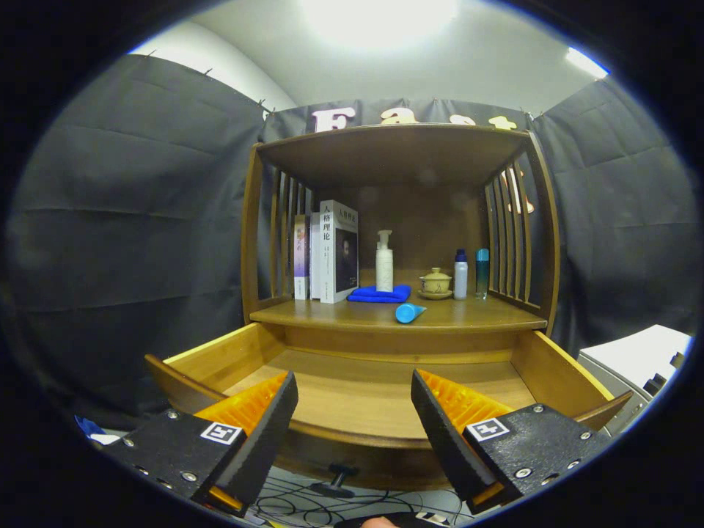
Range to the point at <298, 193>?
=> Roughly 24.5 in.
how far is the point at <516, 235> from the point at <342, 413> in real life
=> Roughly 20.0 in.
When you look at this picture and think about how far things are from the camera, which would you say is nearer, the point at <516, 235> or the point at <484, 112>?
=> The point at <516, 235>.
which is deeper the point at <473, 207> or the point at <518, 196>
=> The point at <473, 207>.
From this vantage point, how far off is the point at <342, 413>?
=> Roughly 10.3 in.
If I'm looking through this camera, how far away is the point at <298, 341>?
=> Roughly 19.1 in.
